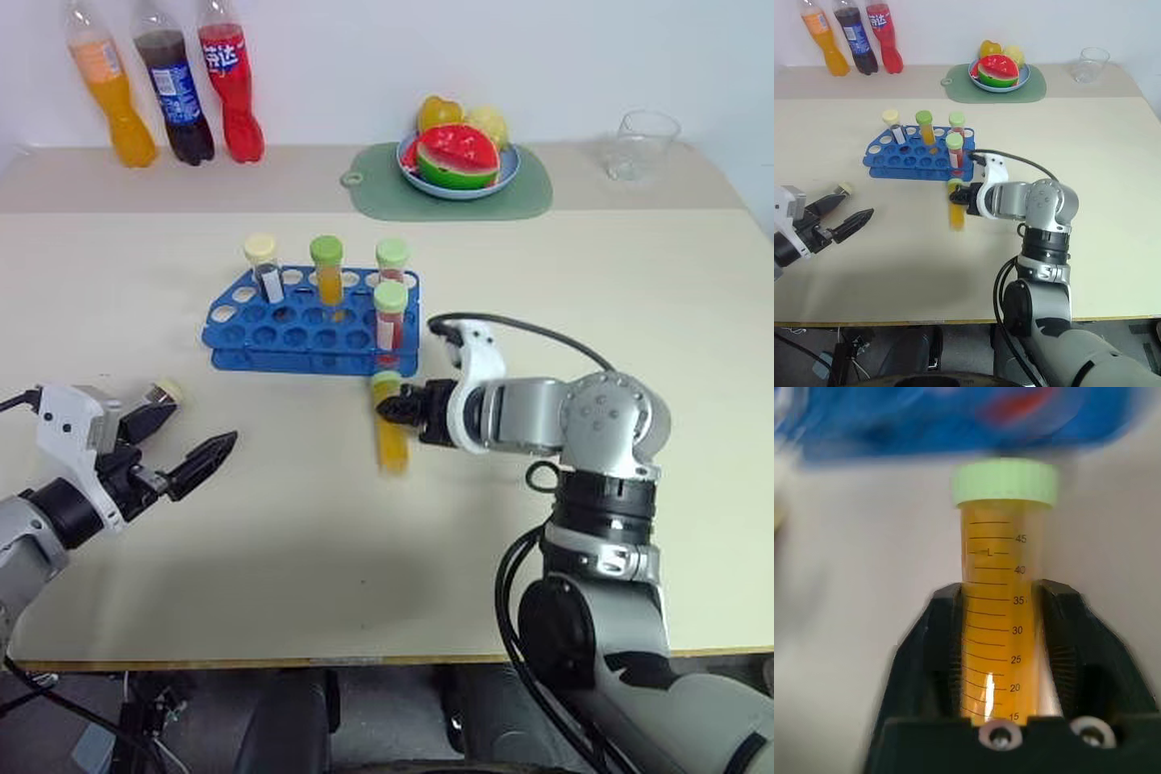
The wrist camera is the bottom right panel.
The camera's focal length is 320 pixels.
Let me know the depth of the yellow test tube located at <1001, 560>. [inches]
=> 3.9 inches
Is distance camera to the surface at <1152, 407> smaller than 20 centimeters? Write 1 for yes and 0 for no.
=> 1
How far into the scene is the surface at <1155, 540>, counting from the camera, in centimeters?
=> 9.4 centimeters
